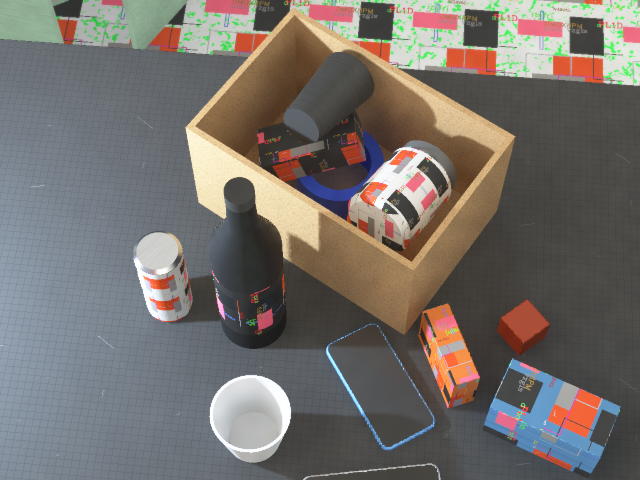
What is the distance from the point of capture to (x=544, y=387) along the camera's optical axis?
138.1 centimetres

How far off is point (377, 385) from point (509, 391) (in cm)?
15.6

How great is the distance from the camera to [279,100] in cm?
159.3

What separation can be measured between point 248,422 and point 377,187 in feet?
0.977

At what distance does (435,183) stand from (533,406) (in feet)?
0.861

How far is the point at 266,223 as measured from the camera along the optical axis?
1.310 meters

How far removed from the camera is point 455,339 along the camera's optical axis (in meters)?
1.409

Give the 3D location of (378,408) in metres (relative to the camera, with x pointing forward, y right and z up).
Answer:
(1.439, 0.065, -0.187)

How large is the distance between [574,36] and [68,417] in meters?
1.577

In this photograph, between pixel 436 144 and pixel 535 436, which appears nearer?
pixel 535 436

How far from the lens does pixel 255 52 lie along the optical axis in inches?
57.62

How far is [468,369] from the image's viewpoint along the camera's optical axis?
1393 mm

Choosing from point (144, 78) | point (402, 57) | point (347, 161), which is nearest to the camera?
point (347, 161)

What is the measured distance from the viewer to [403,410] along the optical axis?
143.8 cm

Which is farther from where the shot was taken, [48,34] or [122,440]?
[48,34]

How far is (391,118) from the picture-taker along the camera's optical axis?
153.3 cm

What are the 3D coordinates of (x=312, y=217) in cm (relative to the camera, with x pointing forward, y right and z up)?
(139.3, -0.8, 2.4)
